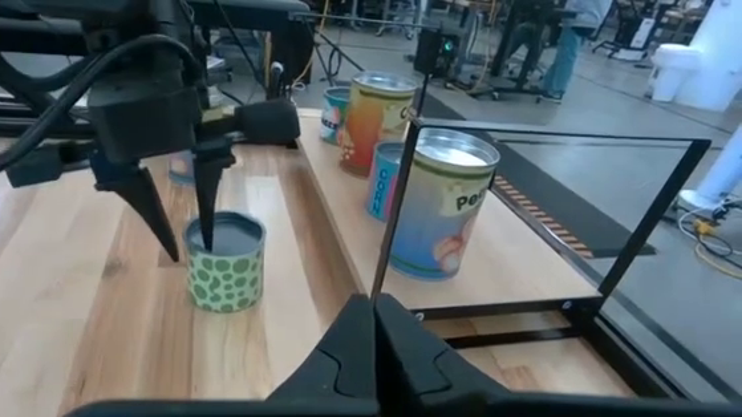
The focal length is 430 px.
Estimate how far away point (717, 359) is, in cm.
155.6
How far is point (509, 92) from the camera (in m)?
4.119
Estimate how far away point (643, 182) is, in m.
2.834
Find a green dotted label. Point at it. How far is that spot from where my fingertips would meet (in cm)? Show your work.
Where the fingertips would meet: at (363, 316), depth ≈ 10.9 cm
Green dotted label: at (223, 272), depth ≈ 32.6 cm
Ahead = object depth − fingertip depth = 32.6 − 10.9 = 21.7 cm
Right of the fingertips ≈ -8.5 cm
Down from the fingertips ≈ 0.4 cm
Straight-line distance = √(ahead² + right² + down²) = √(21.7² + (-8.5)² + 0.4²) = 23.3 cm
